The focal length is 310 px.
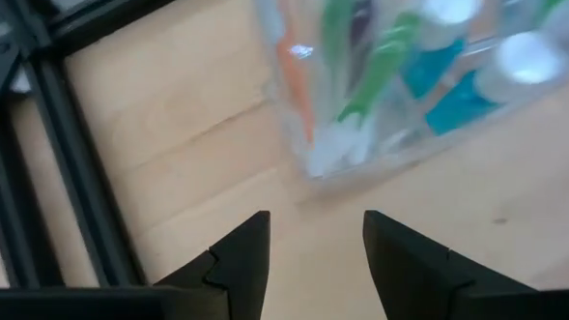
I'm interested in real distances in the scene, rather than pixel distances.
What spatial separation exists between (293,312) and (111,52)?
0.787 feet

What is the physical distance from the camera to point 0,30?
228 mm

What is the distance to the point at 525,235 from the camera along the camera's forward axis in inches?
7.69

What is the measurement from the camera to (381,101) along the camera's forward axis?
22.1 centimetres

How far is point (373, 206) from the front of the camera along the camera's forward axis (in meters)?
0.21

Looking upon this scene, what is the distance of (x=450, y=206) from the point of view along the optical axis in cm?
20.3

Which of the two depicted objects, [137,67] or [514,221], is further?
[137,67]

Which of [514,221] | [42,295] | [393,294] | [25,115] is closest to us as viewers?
[42,295]

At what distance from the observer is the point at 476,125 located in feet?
0.69

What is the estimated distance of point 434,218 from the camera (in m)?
0.20

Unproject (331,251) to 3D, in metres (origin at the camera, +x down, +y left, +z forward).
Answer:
(0.060, -0.031, 0.204)

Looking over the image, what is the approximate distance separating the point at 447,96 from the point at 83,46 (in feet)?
0.93

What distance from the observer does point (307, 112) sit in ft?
0.74

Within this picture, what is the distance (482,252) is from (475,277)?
16.6cm

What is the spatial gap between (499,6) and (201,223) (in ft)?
0.88

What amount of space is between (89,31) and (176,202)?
154 millimetres

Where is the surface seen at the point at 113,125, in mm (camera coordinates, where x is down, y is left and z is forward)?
(-26, 130, 238)

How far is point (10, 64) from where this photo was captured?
0.23 meters

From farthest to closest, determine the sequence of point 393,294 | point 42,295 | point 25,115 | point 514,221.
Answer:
point 25,115 > point 514,221 > point 393,294 > point 42,295

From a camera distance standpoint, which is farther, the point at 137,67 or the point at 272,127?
the point at 137,67

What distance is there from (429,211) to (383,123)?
0.07 metres

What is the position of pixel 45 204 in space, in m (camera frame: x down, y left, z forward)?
(0.032, 0.170, 0.221)
